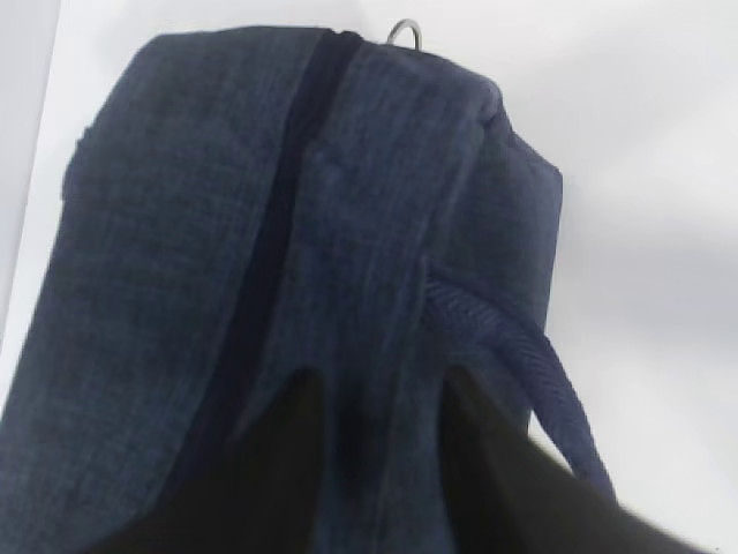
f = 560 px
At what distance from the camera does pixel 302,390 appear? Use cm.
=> 10.4 centimeters.
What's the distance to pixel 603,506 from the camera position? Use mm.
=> 71 millimeters.
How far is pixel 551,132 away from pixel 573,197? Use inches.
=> 1.2 inches.
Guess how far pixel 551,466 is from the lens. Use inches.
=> 3.2 inches.
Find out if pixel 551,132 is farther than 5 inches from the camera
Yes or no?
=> Yes.
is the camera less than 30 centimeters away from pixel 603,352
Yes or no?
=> Yes.
